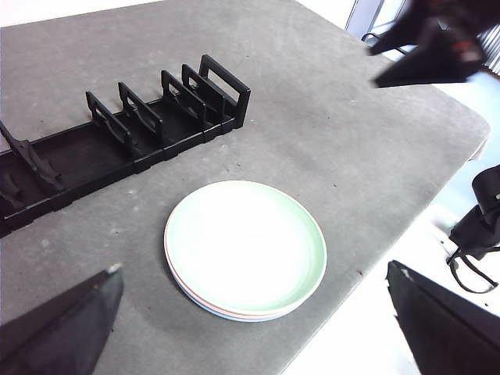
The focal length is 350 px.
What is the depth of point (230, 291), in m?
0.432
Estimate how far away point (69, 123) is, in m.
0.564
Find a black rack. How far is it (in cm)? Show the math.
Location: (49, 171)
Opposite edges: (93, 94), (130, 174)
Size in pixels = sqrt((130 - 93)**2 + (174 - 94)**2) = 88 px
Real size ~ 12.3 cm
Depth = focal length * real size / size in pixels = 350 * 12.3 / 88 = 48.9 cm
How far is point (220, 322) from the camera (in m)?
0.412
